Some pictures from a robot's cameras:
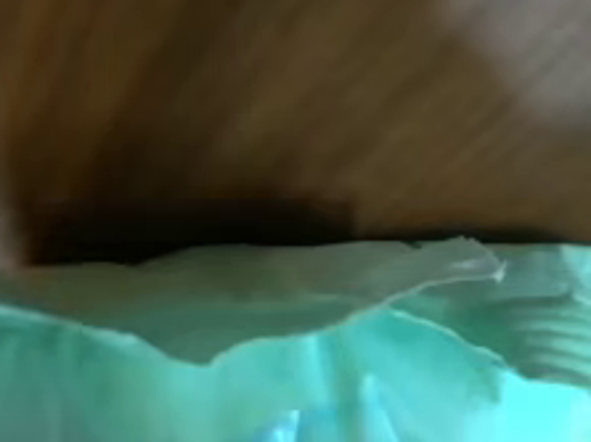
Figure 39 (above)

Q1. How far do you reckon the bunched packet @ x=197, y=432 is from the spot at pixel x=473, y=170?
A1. Around 34 mm

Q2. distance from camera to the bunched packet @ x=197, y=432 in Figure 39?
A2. Around 68 mm

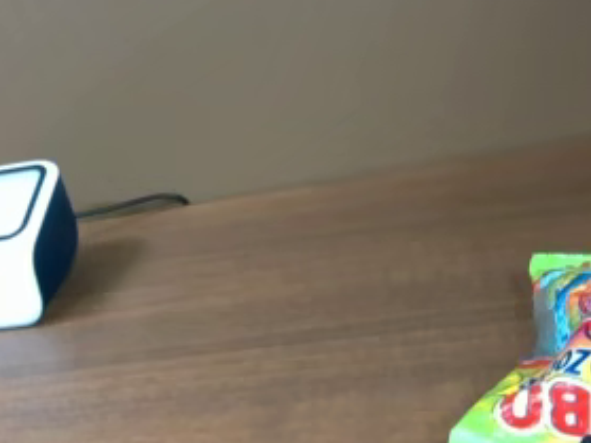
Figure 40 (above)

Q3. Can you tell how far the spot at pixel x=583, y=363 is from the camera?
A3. Around 313 mm

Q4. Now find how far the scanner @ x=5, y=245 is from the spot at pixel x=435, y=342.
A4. Around 307 mm

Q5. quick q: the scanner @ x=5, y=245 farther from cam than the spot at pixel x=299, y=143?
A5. No

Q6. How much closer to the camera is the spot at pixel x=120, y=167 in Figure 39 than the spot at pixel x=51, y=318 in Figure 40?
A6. 430 mm

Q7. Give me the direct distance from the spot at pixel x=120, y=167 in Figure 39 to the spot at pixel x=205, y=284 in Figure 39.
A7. Around 13 mm

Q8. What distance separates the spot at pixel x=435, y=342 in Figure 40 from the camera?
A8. Around 407 mm

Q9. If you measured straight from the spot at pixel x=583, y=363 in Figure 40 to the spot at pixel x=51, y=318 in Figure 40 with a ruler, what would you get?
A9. Around 365 mm

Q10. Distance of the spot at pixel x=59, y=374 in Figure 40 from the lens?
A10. Around 441 mm

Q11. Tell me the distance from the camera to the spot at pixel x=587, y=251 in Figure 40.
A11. Around 463 mm

